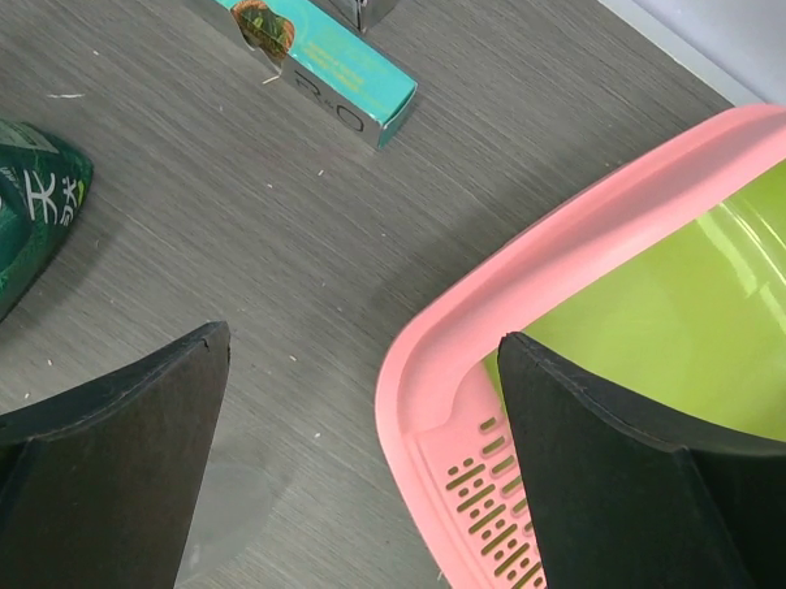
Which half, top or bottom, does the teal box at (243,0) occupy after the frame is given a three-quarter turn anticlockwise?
top

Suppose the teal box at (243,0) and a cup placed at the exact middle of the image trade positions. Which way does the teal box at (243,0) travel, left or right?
right

